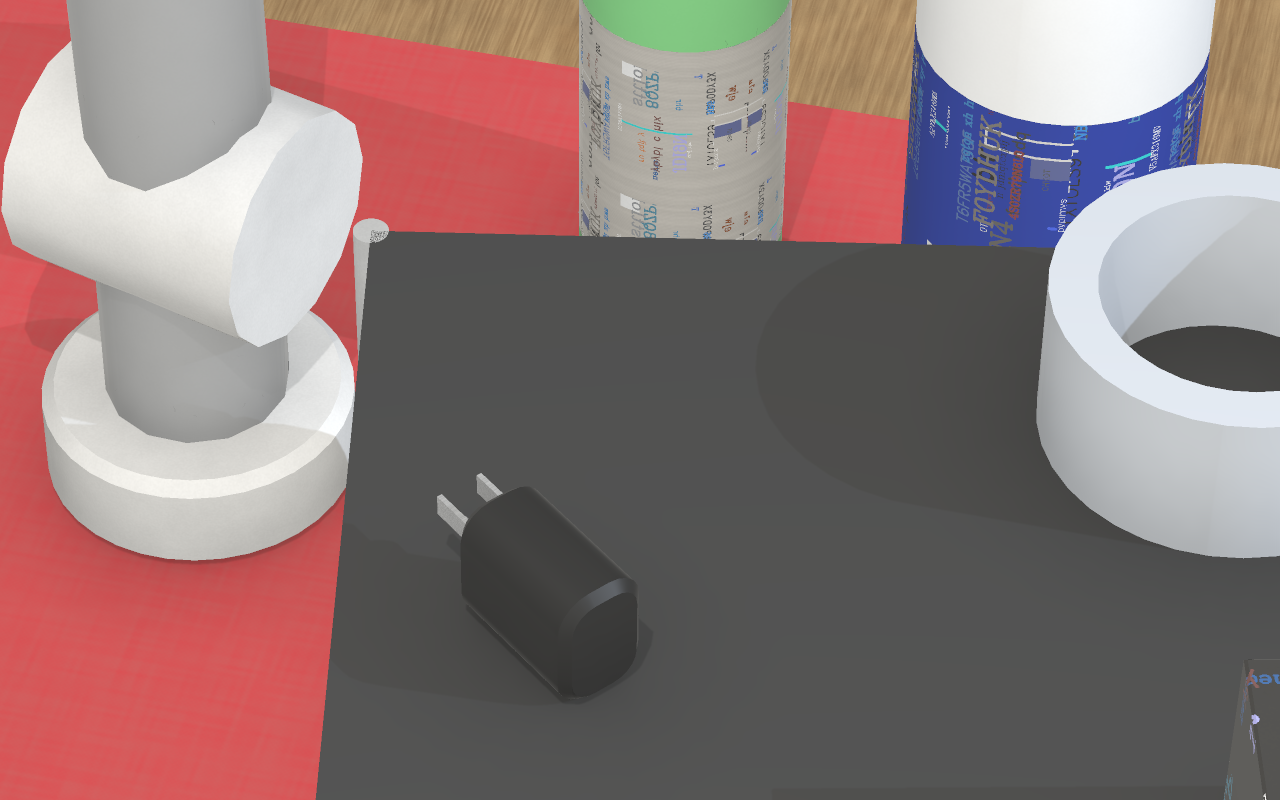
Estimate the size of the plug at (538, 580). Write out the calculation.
Actual size ≈ 5.6 cm
Edge pixels: (471, 515), (628, 668)
Apparent size = √((628 - 471)² + (668 - 515)²) = 219 px
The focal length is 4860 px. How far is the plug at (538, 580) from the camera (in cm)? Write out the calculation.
Distance = focal length × actual size / apparent size = 4860 × 5.6 / 219 = 124.3 cm
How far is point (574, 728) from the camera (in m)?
1.23
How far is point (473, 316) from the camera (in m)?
1.34
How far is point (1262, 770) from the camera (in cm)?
113.1
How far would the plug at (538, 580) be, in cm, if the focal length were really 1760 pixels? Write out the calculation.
Distance = focal length × actual size / apparent size = 1760 × 5.6 / 219 = 45.0 cm
